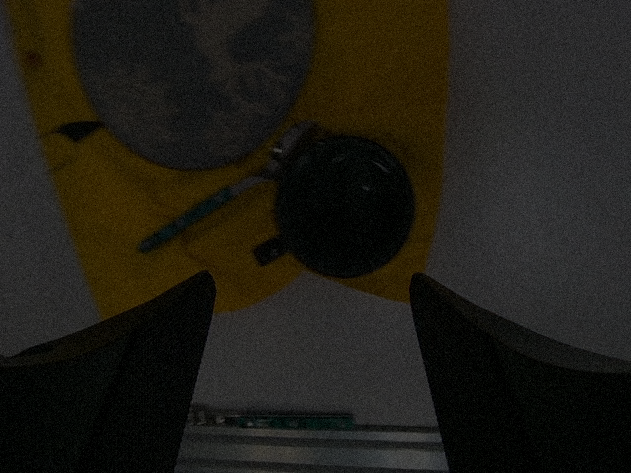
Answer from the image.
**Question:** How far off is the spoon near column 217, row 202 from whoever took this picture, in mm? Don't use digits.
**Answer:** Three hundred thirty-six millimetres.

